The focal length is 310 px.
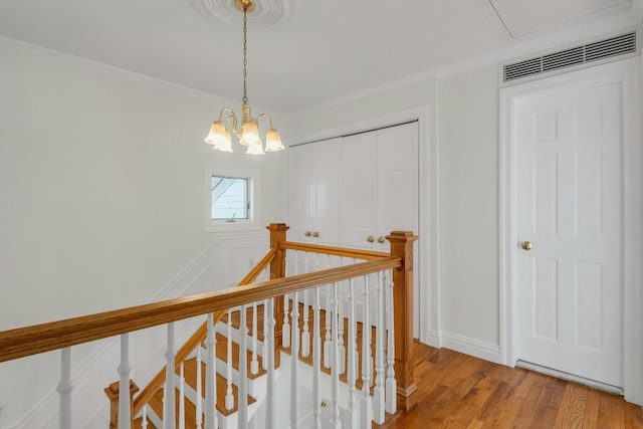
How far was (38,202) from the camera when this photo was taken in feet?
7.91

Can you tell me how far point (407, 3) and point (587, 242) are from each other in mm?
2032

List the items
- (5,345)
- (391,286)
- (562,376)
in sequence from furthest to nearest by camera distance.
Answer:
1. (562,376)
2. (391,286)
3. (5,345)

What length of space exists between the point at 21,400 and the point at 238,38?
10.2ft

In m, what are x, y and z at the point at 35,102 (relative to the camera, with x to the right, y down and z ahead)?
(-2.23, -0.87, 2.41)

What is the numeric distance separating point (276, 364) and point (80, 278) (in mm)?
1783

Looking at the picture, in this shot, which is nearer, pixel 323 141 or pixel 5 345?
pixel 5 345

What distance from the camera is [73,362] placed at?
2.53 metres

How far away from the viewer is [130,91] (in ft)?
9.41

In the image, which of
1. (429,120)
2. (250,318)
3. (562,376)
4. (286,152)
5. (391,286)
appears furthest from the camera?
(286,152)

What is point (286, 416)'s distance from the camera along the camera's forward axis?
8.16ft

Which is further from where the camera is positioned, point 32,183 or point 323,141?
point 323,141

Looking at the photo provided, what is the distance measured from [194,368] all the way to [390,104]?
313 cm

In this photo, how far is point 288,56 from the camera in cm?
257

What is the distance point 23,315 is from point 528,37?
4.30 meters

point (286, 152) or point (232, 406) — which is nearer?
point (232, 406)

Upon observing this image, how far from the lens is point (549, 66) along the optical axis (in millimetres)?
2256

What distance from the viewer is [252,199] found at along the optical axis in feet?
12.8

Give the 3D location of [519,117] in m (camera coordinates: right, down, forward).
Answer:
(1.57, -0.77, 2.45)

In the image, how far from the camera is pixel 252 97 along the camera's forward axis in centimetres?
352

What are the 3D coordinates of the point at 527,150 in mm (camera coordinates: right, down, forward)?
(1617, -503, 2420)

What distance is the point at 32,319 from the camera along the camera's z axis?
237 centimetres

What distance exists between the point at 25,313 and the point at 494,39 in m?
4.08
